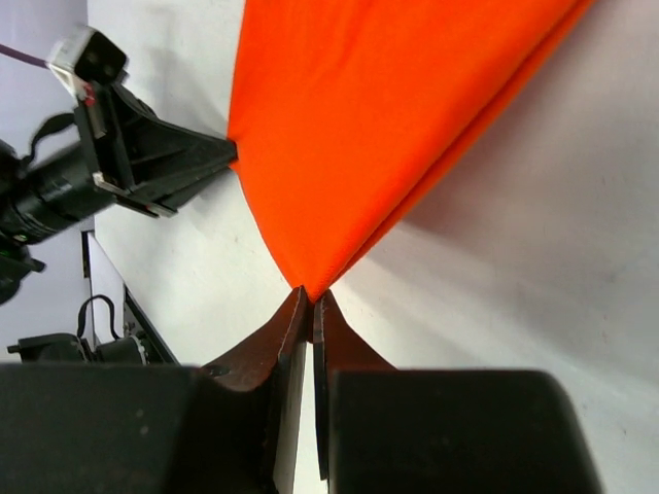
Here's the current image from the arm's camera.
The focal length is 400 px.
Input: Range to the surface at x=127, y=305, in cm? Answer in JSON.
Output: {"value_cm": 59.8}
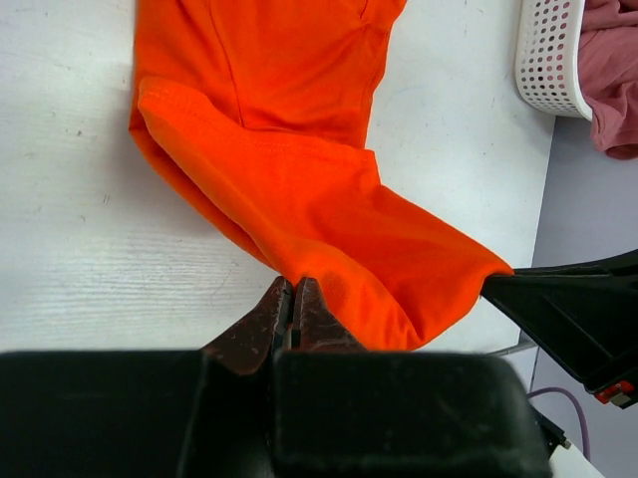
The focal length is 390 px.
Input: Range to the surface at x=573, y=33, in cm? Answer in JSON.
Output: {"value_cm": 44.7}
